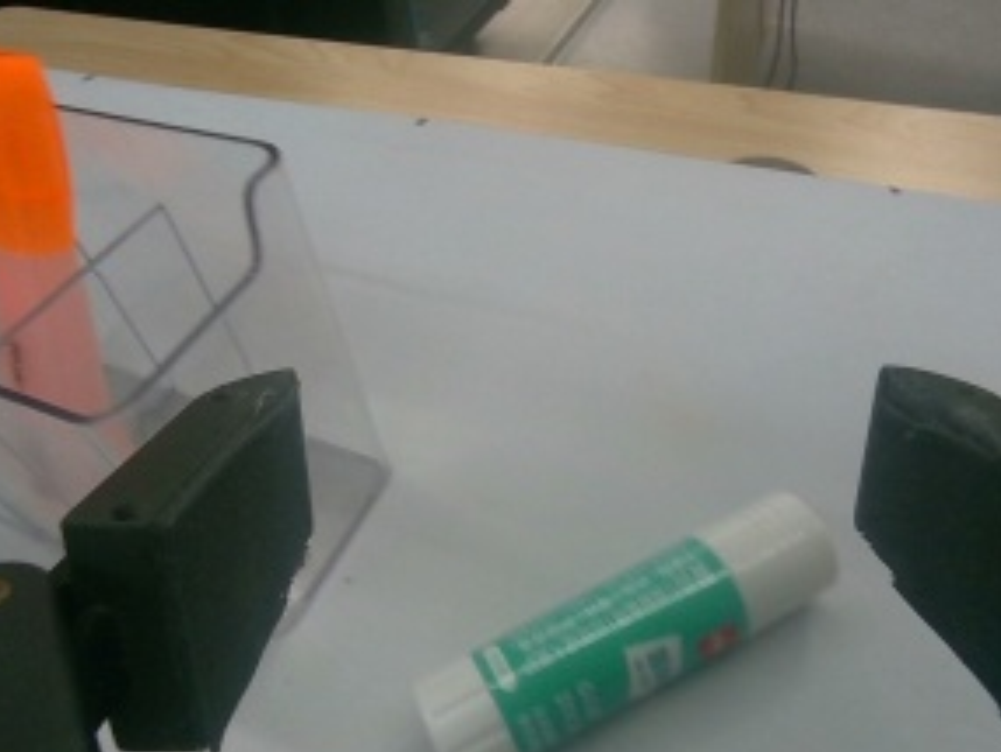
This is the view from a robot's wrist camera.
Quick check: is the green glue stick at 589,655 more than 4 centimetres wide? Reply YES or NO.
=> NO
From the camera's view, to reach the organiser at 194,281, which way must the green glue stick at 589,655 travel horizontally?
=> left
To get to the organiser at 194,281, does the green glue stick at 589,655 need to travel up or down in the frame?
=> up
